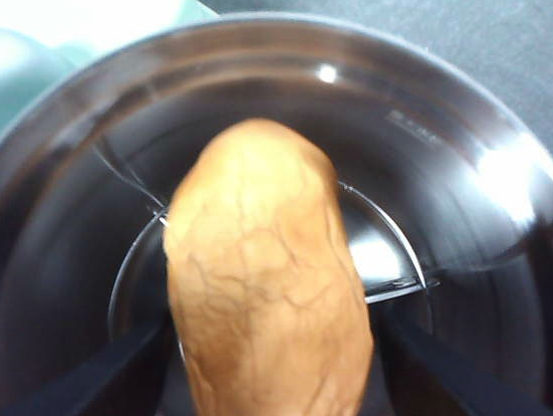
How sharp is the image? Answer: The image is somewhat soft and blurry, especially toward the bottom.
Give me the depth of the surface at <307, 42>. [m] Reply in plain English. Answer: The distance between the lens and the surface at <307, 42> is 0.109 m.
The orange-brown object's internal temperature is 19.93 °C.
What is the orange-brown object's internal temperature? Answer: 19.93 °C
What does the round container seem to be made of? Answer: Shiny metal
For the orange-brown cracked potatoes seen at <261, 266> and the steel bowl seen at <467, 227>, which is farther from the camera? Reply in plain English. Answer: Given the orange-brown cracked potatoes seen at <261, 266> and the steel bowl seen at <467, 227>, the farther one from the lens is the steel bowl.
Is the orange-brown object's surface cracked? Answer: Yes, its surface is covered in fine cracks.
